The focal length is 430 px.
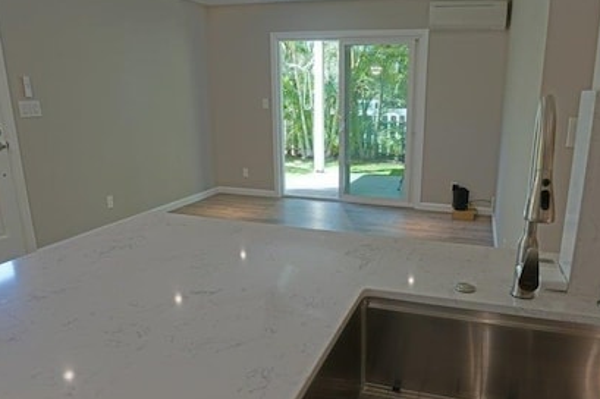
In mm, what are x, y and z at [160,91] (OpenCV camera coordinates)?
(-1522, -1206, 5151)

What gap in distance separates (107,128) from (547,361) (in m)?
4.46

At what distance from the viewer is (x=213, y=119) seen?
6073 millimetres

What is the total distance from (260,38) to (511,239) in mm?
4130

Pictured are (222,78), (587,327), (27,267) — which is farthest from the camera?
(222,78)

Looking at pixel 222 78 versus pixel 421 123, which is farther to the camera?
pixel 222 78

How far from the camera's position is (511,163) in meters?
3.15

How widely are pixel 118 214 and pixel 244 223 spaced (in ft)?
11.4

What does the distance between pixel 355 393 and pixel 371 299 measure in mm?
219

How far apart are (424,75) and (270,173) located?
92.4 inches

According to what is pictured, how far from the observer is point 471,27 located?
4480 mm

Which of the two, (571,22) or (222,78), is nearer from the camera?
(571,22)

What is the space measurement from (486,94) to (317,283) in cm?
432

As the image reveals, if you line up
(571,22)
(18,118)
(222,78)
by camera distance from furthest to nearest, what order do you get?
(222,78), (18,118), (571,22)

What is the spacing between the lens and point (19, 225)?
12.4 ft

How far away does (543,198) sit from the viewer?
88 cm

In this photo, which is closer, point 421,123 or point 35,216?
point 35,216

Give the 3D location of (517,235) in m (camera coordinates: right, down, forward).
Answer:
(1.32, 0.22, 2.45)

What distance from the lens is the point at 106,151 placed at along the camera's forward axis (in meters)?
4.52

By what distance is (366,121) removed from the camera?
5357mm

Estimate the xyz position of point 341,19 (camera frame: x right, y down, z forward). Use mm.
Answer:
(513, -2120, 5130)

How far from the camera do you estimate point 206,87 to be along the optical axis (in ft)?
19.4

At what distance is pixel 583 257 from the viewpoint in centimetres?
92
